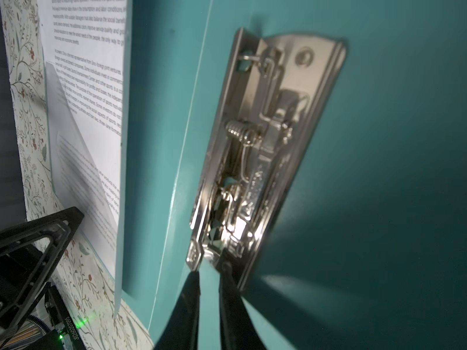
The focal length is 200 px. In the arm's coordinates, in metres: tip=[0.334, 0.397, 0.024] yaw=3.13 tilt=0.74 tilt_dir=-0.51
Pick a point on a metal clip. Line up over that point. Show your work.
Metal clip: pixel (282, 69)
Going straight down, the gripper lands at: (217, 274)
Offset right in the picture: about 0.030 m
Offset up in the picture: about 0.086 m
Picture right, in the arm's axes = (cos(yaw), sin(yaw)) = (cos(3.13), sin(3.13)) = (-1.000, 0.012)
Picture up, in the arm's axes = (-sin(yaw), cos(yaw)) = (-0.012, -1.000)
Move = offset right * picture right + offset up * picture up = 0.030 * (-1.000, 0.012) + 0.086 * (-0.012, -1.000) = (-0.031, -0.086) m
Goal = tip + move = (0.334, 0.397) + (-0.031, -0.086) = (0.303, 0.311) m
Distance to move = sqrt((-0.031)^2 + (-0.086)^2) = 0.091 m
Already lined up (within 0.02 m)? 0.091 >= 0.02, so no
